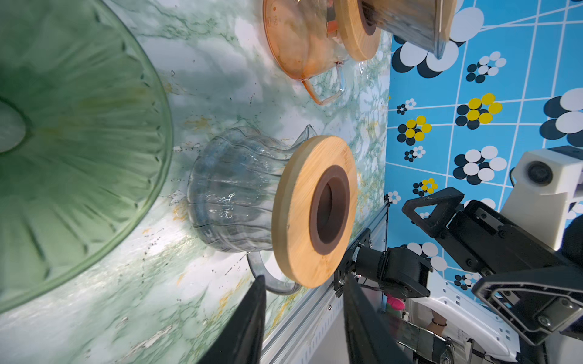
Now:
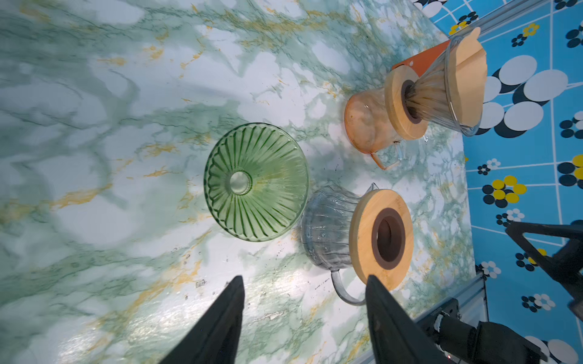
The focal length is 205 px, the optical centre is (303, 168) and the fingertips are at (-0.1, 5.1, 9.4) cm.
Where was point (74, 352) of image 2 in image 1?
out of view
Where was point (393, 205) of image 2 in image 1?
[339, 160]
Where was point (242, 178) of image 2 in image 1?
out of view
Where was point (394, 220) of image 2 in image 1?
[339, 182]
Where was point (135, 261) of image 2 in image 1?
out of view
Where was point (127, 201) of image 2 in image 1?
out of view
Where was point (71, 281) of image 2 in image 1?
out of view
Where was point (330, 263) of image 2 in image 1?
[241, 248]
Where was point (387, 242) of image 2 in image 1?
[326, 211]
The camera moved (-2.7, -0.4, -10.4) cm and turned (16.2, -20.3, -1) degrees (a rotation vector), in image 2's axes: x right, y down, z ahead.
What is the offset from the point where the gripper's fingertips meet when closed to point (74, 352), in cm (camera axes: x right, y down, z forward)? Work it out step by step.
In image 1: out of view, so can't triangulate
Depth by eye ≈ 16.1 cm
Right of the camera ≈ -18.0 cm
Down from the camera ≈ 13.5 cm
From the fingertips = (right, down, depth) - fingertips = (-18.0, 13.5, 16.1) - (-0.1, 5.1, 9.4) = (-17.9, 8.4, 6.7) cm
Is that point where the fingertips would close? no
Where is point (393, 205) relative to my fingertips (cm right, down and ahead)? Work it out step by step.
In image 1: (339, 160)
Lens distortion: small
Without the rotation = (339, 160) rotated by (-16.2, 20.3, 1) degrees = (425, 224)
Disparity in x = 425 - 393 = 32 px
Pixels from centre = 425 - 303 = 122 px
Depth = (focal length * move right - pixels from centre * move ahead) / disparity = (205 * (-2.7) - 122 * (-10.4)) / 32 = (-553.5 - (-1268.8)) / 32 = 715.3 / 32 = 22.4 cm
Right of the camera ≈ 9.7 cm
Down from the camera ≈ 3.8 cm
From the fingertips = (right, down, depth) - fingertips = (9.7, 3.8, 22.4) - (-0.1, 5.1, 9.4) = (9.8, -1.3, 13.0) cm
Is that point where the fingertips would close? no
